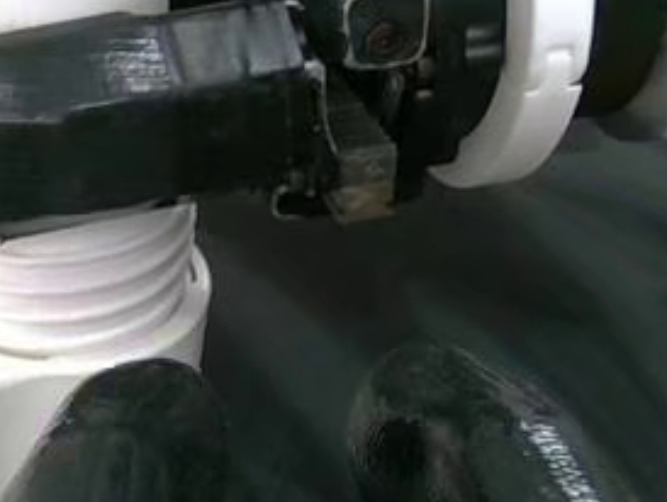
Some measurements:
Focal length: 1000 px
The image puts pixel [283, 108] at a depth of 12.9 centimeters.
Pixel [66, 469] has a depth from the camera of 7.0 centimeters.
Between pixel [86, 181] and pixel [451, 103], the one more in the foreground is pixel [86, 181].
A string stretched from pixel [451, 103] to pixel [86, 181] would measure 5.8 centimeters.
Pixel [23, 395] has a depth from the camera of 14.4 centimeters.
